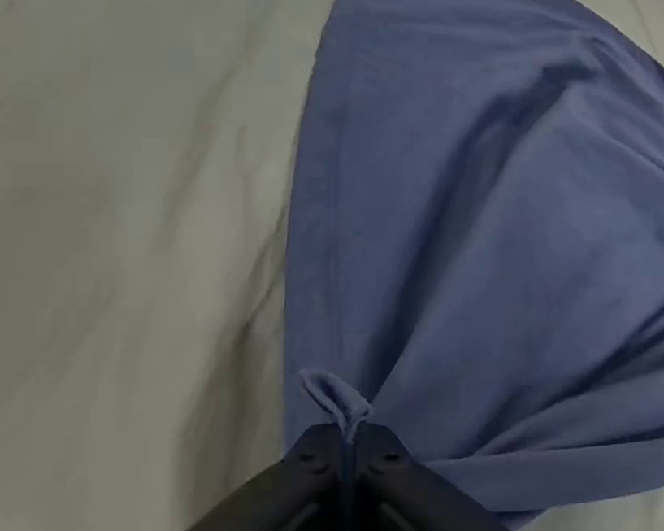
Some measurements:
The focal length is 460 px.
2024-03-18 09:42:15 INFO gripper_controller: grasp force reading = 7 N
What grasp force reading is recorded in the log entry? The recorded grasp force reading is 7 N.
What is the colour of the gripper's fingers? Black
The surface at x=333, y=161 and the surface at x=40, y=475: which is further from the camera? the surface at x=333, y=161
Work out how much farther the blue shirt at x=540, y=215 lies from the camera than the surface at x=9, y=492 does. 8.8 cm
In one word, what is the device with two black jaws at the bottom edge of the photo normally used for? Gripping
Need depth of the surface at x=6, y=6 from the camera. 19.7 cm
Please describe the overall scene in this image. A piece of blue fabric lies with loose folds on a pale surface with darker, vein-like markings. At the bottom of the view, a black two-fingered gripper is pinching a small portion of the fabric near its edge.
